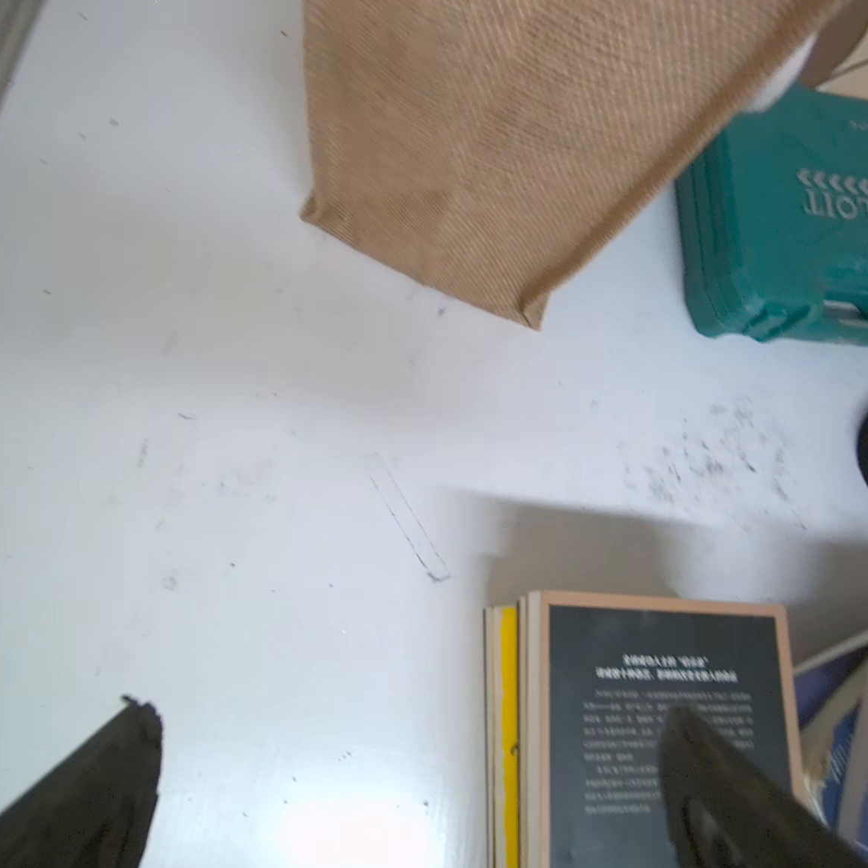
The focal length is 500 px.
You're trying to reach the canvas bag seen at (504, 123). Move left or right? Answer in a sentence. Relative to my fingers, the canvas bag is on my right.
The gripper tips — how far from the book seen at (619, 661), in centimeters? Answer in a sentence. From the fingertips, the distance to the book seen at (619, 661) comes to 21.1 cm.
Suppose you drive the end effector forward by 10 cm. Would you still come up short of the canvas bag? Yes
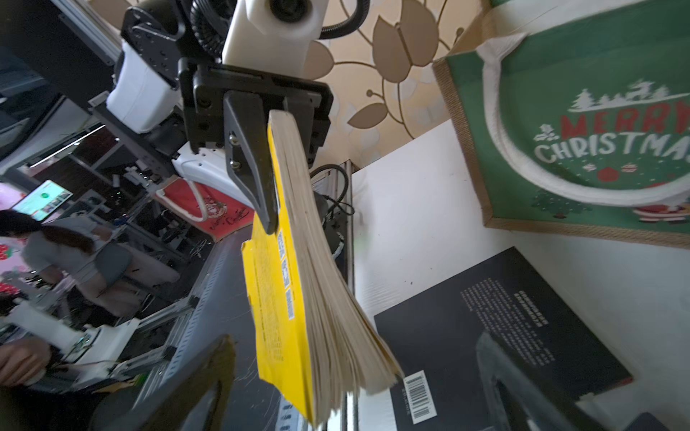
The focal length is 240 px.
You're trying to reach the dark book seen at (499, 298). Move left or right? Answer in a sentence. Relative to my fingers, the dark book seen at (499, 298) is on my right.
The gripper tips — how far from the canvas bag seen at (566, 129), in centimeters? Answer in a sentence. From the fingertips, the distance to the canvas bag seen at (566, 129) comes to 27.5 cm.
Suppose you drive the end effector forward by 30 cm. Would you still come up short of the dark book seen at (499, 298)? No
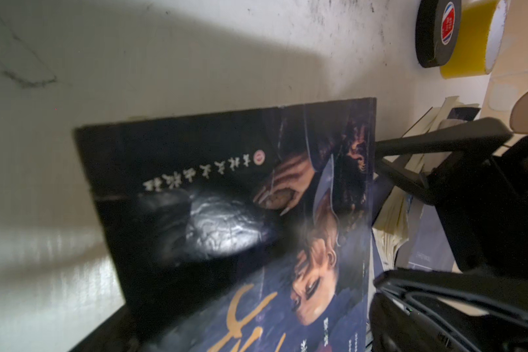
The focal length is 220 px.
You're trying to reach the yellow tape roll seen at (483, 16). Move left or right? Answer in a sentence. Relative to my fingers, the yellow tape roll seen at (483, 16) is on my right.
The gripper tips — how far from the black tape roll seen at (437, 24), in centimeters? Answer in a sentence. From the fingertips, the distance to the black tape roll seen at (437, 24) comes to 33.4 cm.
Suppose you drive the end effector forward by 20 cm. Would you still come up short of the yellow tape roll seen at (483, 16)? Yes
